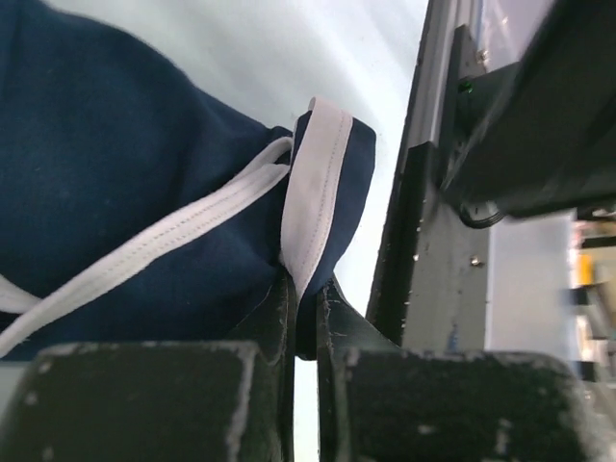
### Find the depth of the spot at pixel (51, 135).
It's roughly 9.5 centimeters from the lens.

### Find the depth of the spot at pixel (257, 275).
It's roughly 13.1 centimeters from the lens.

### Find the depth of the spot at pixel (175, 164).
It's roughly 12.0 centimeters from the lens.

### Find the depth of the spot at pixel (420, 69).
It's roughly 30.6 centimeters from the lens.

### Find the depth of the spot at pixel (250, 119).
It's roughly 14.7 centimeters from the lens.

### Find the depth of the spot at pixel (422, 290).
It's roughly 24.2 centimeters from the lens.

